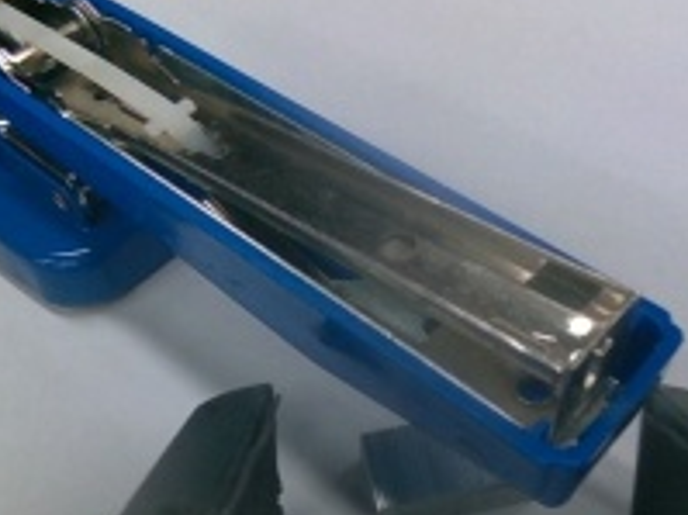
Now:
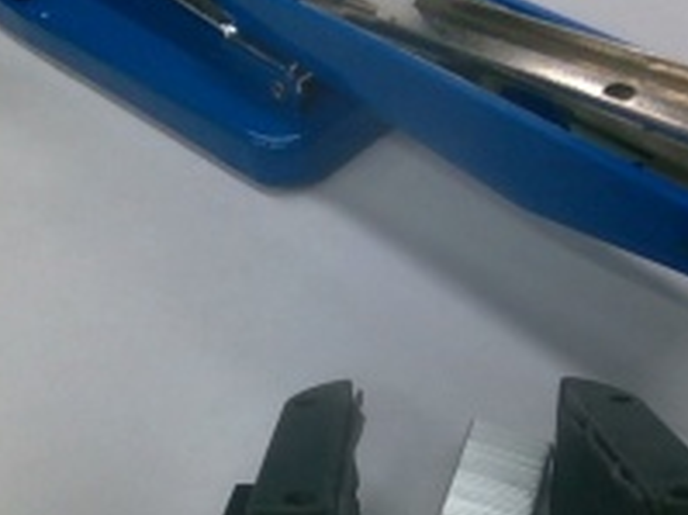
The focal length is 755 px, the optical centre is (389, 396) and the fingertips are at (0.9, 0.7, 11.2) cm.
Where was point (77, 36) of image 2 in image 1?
out of view
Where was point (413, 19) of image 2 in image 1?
[190, 133]
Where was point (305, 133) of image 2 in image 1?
[95, 247]
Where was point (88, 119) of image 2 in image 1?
out of view
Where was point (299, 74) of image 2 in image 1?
[79, 185]
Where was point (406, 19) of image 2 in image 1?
[182, 133]
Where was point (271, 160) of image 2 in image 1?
[62, 280]
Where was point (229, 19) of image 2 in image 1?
[4, 117]
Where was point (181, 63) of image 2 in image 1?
out of view
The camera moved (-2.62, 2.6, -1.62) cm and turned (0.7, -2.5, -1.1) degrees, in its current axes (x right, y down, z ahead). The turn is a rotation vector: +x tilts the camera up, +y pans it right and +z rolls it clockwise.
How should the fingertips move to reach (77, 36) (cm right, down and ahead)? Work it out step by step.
Match in image 1: out of view, so can't triangulate
Depth ≈ 16.0 cm
Right of the camera = (x - centre x) × depth / focal length = (77 - 389) × 16.0 / 755 = -6.6 cm
Down from the camera = (y - centre y) × depth / focal length = (36 - 396) × 16.0 / 755 = -7.6 cm
Offset = (right, down, depth) - fingertips = (-6.6, -7.6, 16.0) - (0.9, 0.7, 11.2) = (-7.5, -8.3, 4.8) cm
Would the fingertips close on that exact spot? no
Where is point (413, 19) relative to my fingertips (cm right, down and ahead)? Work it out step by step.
Match in image 1: (190, 133)
Lens distortion: small
Without the rotation = (190, 133) rotated by (-0.7, 2.5, 1.1) degrees = (231, 143)
Parallax in x = 231 - 413 = -182 px
Pixels from centre = 231 - 389 = -158 px
Depth = (focal length × move right - pixels from centre × move ahead) / parallax = (755 × (-2.62) - (-158) × (-1.62)) / (-182) = (-1978.1 - 255.96) / (-182) = -2234.06 / (-182) = 12.3 cm
Right of the camera = (x - centre x) × depth / focal length = (413 - 389) × 12.3 / 755 = 0.4 cm
Down from the camera = (y - centre y) × depth / focal length = (19 - 396) × 12.3 / 755 = -6.1 cm
Offset = (right, down, depth) - fingertips = (0.4, -6.1, 12.3) - (0.9, 0.7, 11.2) = (-0.5, -6.8, 1.1) cm
Would the fingertips close on that exact spot? no
